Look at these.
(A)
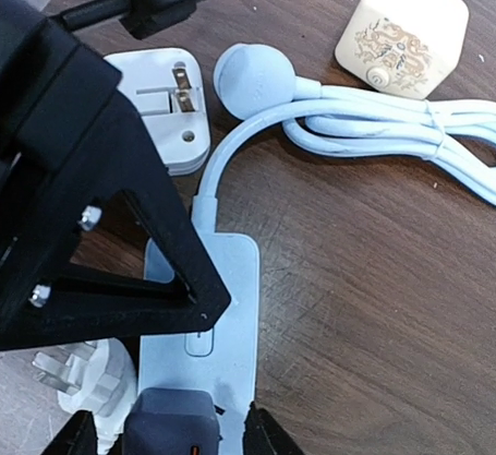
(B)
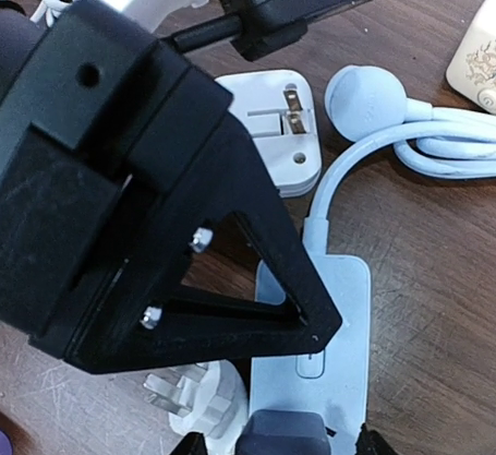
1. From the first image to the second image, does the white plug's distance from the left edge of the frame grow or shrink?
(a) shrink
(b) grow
b
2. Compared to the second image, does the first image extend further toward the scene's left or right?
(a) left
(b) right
b
